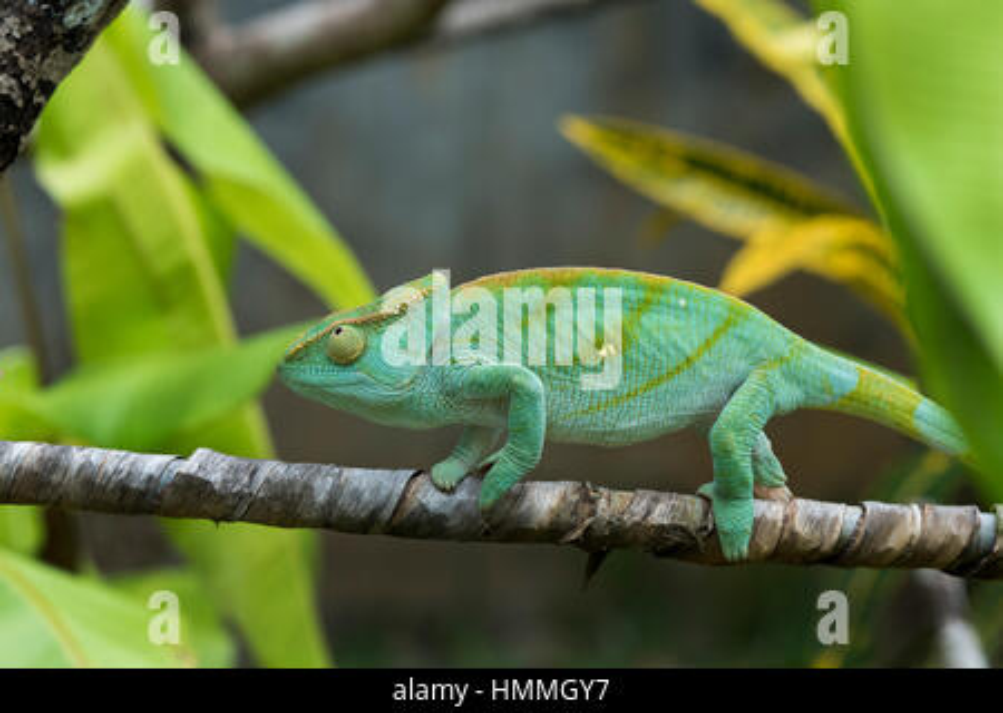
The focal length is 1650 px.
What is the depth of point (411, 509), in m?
0.607
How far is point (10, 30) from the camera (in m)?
0.653
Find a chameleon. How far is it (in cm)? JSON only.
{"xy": [593, 375], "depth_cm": 61.0}
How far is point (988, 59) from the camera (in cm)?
38.9
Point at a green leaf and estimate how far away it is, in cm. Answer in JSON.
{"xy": [241, 172], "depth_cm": 88.5}
